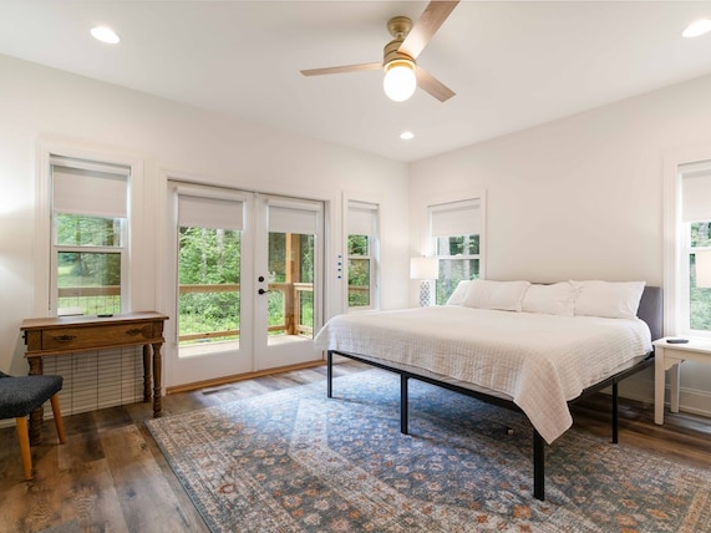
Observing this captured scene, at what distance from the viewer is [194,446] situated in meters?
2.49

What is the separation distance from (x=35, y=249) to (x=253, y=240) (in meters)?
1.83

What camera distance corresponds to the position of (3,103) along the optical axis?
2813 millimetres

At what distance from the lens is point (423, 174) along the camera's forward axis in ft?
17.6

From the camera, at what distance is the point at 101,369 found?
321 centimetres

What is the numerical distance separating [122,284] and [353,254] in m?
2.66

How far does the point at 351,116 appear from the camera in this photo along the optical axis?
389 cm

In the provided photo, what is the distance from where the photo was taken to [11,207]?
9.30ft

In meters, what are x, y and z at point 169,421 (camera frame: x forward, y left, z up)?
(2.90, 1.42, -1.19)

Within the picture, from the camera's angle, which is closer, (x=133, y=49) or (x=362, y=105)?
(x=133, y=49)

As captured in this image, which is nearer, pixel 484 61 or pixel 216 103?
pixel 484 61

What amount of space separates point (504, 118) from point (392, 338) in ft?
8.95

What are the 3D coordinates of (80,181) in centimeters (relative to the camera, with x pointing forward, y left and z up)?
(315, 228, 71)

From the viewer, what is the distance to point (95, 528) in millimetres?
1705

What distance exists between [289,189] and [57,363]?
8.69 ft

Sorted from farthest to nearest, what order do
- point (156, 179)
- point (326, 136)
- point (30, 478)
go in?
point (326, 136)
point (156, 179)
point (30, 478)

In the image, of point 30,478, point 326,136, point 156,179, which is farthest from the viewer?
point 326,136

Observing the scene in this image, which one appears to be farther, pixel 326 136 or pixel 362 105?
pixel 326 136

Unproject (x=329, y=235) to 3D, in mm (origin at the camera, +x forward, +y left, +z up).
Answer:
(4698, 323, 384)

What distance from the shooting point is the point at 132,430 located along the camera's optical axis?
2.78 m

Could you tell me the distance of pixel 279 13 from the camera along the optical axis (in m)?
2.30

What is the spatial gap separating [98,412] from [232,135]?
2.82m

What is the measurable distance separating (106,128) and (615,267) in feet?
15.5
